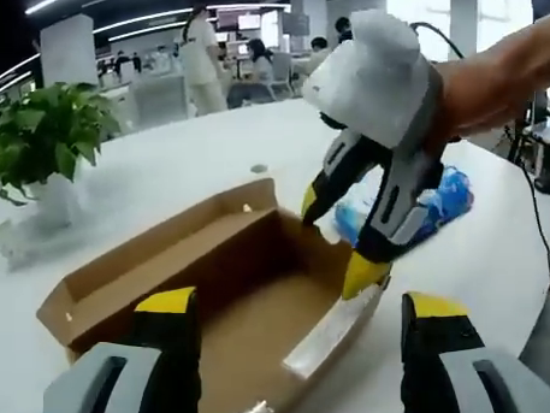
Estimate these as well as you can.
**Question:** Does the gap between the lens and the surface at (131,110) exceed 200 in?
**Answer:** no

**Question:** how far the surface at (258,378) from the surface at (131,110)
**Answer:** around 74.8 in

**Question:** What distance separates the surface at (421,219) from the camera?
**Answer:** around 6.0 in

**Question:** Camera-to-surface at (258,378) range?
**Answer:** around 8.6 in

